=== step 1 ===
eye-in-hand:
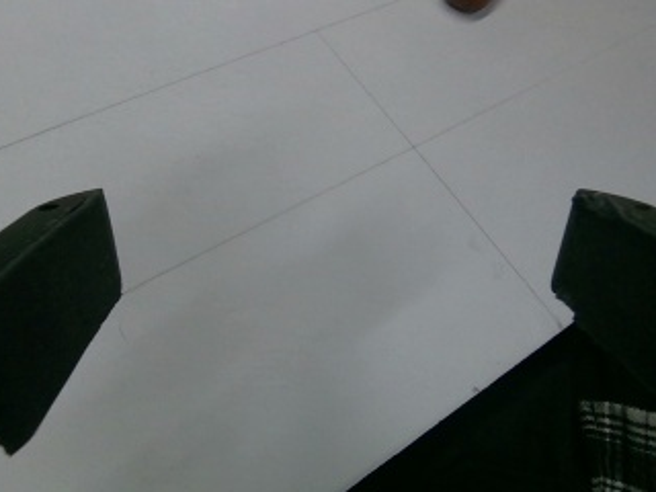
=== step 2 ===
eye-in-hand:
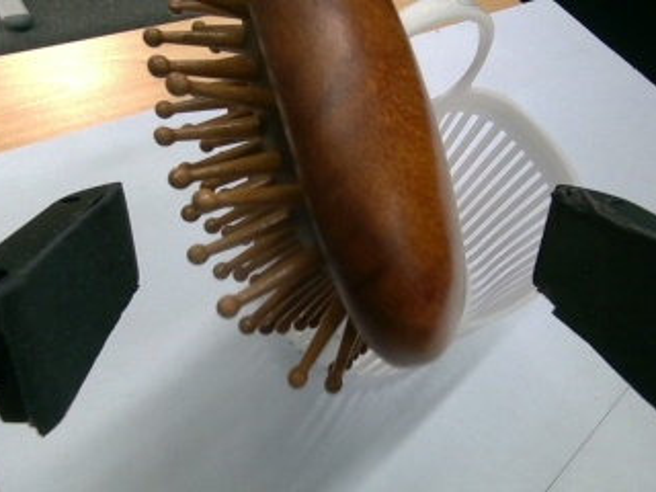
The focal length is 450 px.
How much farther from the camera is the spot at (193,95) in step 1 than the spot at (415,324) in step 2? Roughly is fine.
0.17 m
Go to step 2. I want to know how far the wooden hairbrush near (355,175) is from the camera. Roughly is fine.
0.05 m
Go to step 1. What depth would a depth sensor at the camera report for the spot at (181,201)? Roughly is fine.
0.20 m
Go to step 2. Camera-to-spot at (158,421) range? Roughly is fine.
0.19 m
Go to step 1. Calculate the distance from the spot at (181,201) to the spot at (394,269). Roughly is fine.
0.10 m
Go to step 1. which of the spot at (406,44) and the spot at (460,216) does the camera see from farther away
the spot at (406,44)
